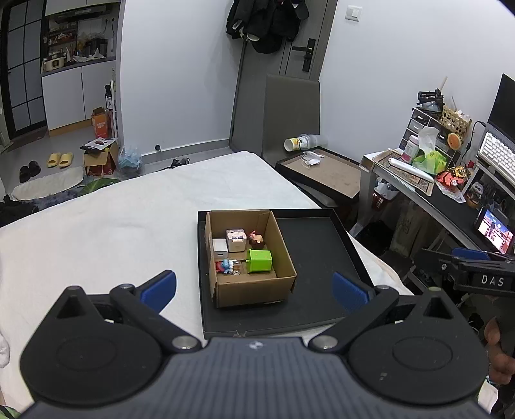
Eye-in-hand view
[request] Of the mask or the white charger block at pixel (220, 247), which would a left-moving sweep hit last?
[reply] the white charger block
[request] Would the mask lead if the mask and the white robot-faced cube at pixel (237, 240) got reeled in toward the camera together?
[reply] no
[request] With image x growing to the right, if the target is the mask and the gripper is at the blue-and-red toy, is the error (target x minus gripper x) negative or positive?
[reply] positive
